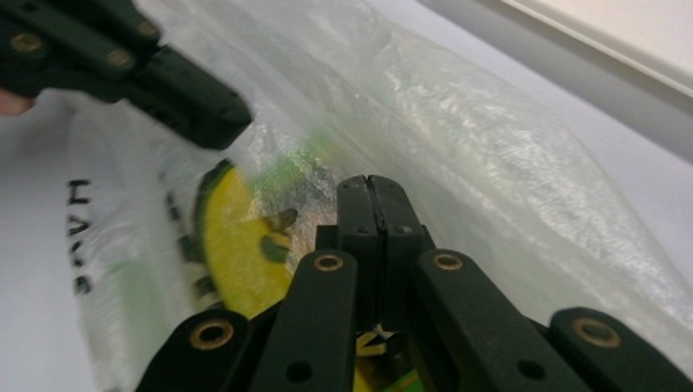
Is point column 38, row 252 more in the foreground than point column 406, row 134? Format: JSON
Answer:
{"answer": false}
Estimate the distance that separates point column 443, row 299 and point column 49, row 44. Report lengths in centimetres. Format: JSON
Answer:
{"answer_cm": 13.5}
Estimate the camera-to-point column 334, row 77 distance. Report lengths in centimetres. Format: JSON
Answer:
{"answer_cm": 19.0}
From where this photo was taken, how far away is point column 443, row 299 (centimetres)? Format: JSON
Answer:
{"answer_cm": 6.1}
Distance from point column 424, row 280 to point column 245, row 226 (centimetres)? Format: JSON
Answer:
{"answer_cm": 8.3}
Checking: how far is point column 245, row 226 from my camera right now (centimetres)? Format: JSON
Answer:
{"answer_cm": 13.3}
